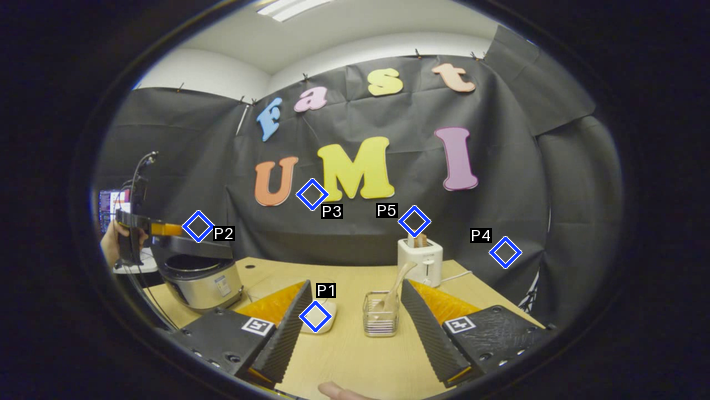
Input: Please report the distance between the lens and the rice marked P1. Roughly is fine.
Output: Looks like 35 centimeters.
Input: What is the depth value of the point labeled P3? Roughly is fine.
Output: 89 centimeters from the camera.
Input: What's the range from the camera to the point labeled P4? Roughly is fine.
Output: It's about 57 centimeters away.
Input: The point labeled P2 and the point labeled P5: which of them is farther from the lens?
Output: The point labeled P2, I'd say.
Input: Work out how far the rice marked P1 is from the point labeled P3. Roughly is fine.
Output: That's roughly 67 centimeters.
